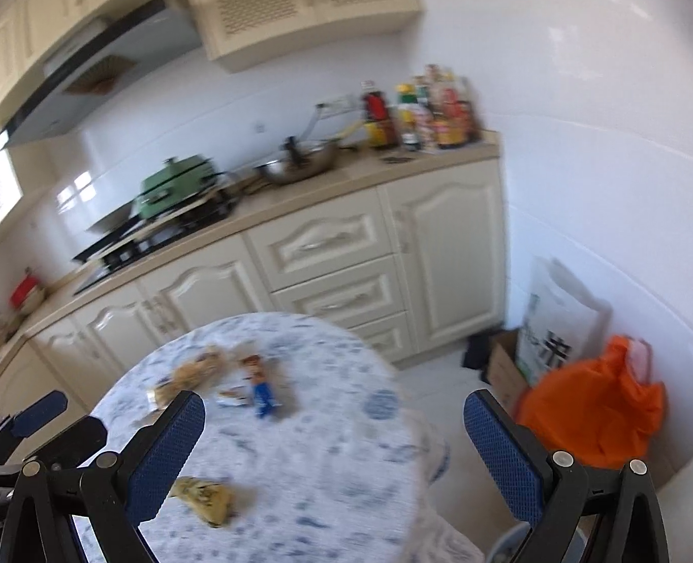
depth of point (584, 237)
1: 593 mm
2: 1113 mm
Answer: 1: 593 mm
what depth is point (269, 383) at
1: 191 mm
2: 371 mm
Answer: 2: 371 mm
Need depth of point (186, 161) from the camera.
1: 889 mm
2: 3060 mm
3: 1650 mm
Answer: 1: 889 mm
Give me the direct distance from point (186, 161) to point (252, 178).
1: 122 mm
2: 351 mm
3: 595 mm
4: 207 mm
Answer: 2: 351 mm
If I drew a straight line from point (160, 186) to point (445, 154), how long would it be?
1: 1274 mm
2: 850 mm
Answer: 2: 850 mm
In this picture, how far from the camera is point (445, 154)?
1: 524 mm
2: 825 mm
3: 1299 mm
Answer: 2: 825 mm
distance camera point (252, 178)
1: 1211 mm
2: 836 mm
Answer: 1: 1211 mm
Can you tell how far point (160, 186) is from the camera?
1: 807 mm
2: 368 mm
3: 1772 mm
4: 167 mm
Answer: 1: 807 mm
